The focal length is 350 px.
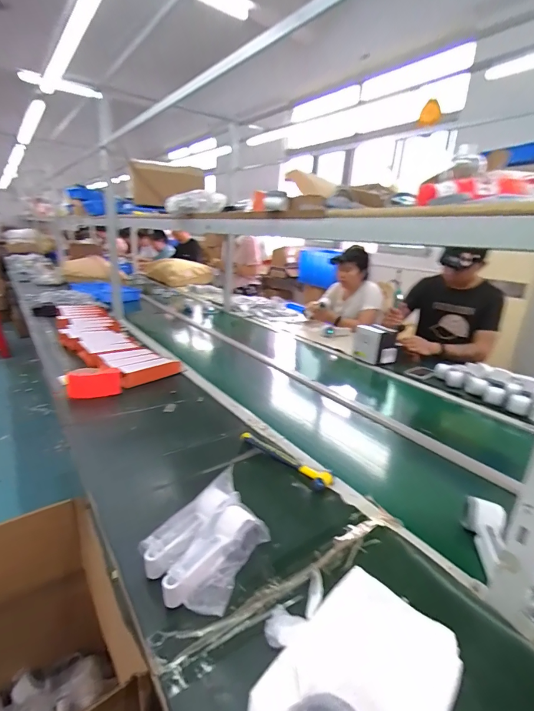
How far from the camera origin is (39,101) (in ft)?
5.769

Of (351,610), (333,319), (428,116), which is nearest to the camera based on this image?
(351,610)

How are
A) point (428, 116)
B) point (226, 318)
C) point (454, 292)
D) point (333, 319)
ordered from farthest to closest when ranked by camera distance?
1. point (226, 318)
2. point (333, 319)
3. point (454, 292)
4. point (428, 116)

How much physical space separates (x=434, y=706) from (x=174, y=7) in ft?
4.797

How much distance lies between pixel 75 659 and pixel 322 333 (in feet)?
5.157

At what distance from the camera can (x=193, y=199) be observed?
3.679ft

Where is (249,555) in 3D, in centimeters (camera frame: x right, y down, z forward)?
(-2.7, 31.2, 54.9)

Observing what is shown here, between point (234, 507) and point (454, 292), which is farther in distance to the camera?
point (454, 292)

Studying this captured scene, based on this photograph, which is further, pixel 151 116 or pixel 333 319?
pixel 333 319

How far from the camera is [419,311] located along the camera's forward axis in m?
1.790

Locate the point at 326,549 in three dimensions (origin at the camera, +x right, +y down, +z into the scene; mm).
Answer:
(97, 318, 578)

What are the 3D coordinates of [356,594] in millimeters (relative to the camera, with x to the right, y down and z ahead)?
(117, 310, 459)

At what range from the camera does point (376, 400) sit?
165.7cm

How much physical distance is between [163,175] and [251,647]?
5.624 feet

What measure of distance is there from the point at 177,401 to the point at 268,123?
1.781 meters

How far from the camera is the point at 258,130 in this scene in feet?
6.792

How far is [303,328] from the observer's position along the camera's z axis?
2013 mm

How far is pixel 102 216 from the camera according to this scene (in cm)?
191.3

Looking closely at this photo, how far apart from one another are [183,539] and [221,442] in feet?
1.119

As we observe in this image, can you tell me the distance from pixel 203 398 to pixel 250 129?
1.733m

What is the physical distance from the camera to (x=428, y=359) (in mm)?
1618

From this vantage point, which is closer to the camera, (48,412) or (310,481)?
(310,481)

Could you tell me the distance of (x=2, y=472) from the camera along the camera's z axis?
178.5 centimetres
